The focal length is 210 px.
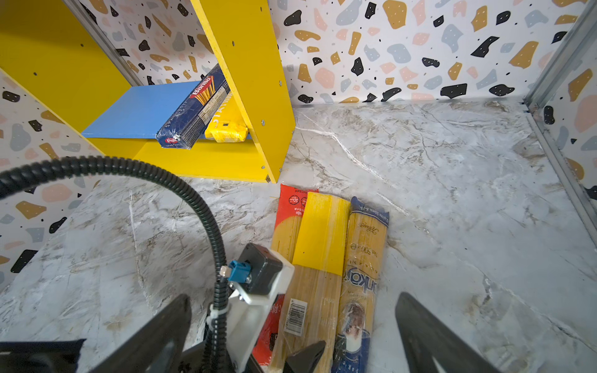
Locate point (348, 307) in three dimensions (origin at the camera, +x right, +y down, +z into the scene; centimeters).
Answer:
(7.5, 16.2, 29.3)

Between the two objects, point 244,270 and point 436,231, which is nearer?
point 244,270

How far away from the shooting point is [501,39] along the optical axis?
0.446 m

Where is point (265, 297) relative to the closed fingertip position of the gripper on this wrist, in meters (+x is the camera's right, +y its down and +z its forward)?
(-0.024, 0.042, 0.087)

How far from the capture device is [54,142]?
1.978 feet

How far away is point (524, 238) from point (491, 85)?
0.379 m

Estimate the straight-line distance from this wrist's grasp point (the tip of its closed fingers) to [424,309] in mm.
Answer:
53

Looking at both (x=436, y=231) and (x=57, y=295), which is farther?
(x=57, y=295)

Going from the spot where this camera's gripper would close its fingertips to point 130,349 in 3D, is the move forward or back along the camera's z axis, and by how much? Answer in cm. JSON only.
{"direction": "back", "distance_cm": 3.1}

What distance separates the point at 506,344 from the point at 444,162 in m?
0.288

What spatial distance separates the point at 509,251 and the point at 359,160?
0.283 meters

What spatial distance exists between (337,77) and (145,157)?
618mm

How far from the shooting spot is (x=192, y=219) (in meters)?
0.485

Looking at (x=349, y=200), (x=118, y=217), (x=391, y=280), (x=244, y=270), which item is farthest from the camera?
(x=118, y=217)

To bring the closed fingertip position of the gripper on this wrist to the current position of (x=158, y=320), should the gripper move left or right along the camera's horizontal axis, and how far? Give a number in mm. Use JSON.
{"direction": "left", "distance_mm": 48}

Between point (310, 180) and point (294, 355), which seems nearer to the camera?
point (294, 355)

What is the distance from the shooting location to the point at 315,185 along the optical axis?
467 mm

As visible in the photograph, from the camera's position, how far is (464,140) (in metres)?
0.451

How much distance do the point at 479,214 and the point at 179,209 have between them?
617mm

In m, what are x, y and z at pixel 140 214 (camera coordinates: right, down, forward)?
(-0.388, 0.072, 0.529)

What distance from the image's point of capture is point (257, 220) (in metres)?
0.446

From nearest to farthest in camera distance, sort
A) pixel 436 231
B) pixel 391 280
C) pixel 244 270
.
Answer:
1. pixel 244 270
2. pixel 391 280
3. pixel 436 231

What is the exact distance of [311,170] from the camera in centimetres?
49.5

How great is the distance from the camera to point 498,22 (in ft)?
1.399

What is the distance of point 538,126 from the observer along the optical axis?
437mm

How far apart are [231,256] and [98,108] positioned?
0.541 metres

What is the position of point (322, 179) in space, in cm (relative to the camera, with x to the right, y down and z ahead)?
(6.3, -0.9, 47.2)
